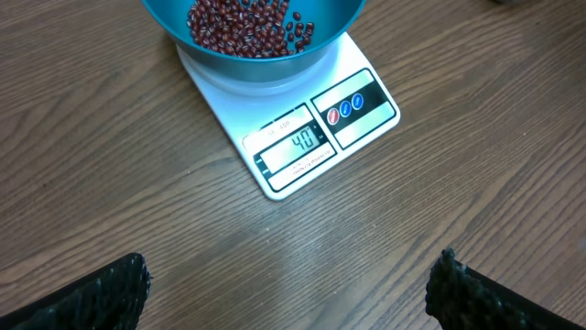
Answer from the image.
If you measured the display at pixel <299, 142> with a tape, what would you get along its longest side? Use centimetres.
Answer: About 5.1cm.
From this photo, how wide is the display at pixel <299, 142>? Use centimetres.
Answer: About 1.9cm.
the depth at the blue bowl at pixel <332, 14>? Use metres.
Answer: About 0.257m.
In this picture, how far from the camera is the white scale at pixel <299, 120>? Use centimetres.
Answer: About 26.8cm.
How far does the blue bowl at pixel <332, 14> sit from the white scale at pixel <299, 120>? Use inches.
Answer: About 3.8in.
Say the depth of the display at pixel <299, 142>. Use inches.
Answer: About 10.5in.
